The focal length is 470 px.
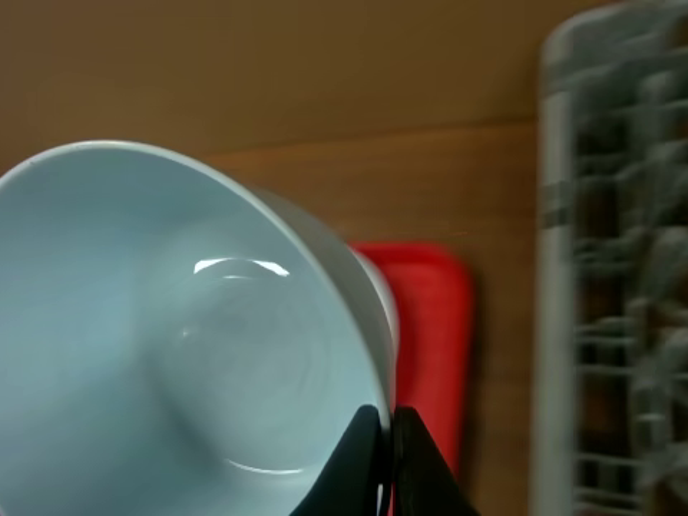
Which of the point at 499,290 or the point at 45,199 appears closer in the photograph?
the point at 45,199

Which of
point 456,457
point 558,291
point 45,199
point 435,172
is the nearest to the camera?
point 45,199

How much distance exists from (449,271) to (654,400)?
15.7 centimetres

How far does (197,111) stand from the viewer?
49.6 cm

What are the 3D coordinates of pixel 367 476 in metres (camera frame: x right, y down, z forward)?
(0.003, 0.030, 0.064)

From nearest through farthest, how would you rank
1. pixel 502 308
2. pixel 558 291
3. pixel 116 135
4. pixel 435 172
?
1. pixel 558 291
2. pixel 502 308
3. pixel 435 172
4. pixel 116 135

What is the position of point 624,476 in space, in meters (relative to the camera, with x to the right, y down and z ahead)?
(0.158, 0.124, 0.248)

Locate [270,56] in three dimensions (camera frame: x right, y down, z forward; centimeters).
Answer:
(-6.2, -17.1, 40.0)

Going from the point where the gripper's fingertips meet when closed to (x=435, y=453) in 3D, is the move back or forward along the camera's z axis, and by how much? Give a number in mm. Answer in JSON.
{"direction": "back", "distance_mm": 24}

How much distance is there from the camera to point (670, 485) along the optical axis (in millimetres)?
238

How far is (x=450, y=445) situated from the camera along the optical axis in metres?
0.296

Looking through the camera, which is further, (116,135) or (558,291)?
(116,135)

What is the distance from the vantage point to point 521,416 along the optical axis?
29.6 cm

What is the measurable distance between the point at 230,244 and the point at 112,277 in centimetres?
3.8

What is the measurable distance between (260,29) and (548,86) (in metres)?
0.229

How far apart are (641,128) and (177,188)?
0.991ft

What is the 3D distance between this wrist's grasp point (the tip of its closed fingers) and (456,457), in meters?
0.235

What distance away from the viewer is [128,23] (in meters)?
0.402

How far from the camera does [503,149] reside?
39.1 centimetres

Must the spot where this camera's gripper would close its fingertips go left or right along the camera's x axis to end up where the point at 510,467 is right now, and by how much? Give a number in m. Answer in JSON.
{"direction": "right", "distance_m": 0.098}

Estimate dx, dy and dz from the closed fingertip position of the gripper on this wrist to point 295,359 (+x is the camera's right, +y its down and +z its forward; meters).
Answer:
(-0.022, -0.005, 0.044)

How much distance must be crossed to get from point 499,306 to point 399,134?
0.671 feet

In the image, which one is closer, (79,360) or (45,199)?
(45,199)

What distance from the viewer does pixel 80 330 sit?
0.144 m

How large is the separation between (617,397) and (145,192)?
285mm

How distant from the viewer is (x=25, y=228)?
0.125 m

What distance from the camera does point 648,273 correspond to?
0.285 meters
